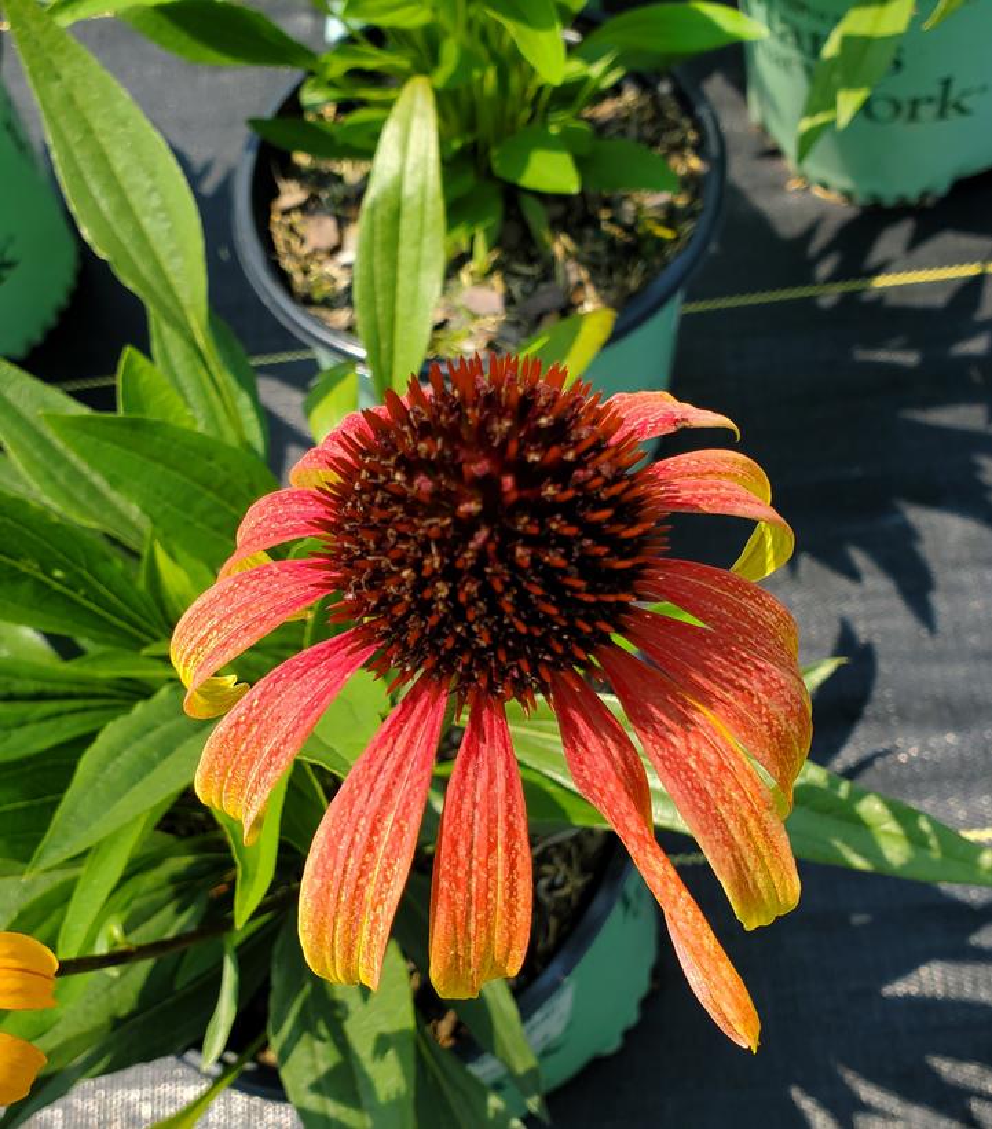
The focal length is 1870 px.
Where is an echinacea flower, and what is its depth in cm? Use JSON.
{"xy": [491, 622], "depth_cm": 24.5}
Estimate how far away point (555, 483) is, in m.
0.248
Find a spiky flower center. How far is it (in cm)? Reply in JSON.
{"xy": [491, 528], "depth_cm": 24.3}
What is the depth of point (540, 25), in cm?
31.7
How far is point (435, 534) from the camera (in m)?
0.243
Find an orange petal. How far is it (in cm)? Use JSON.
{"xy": [629, 821], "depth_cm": 23.9}
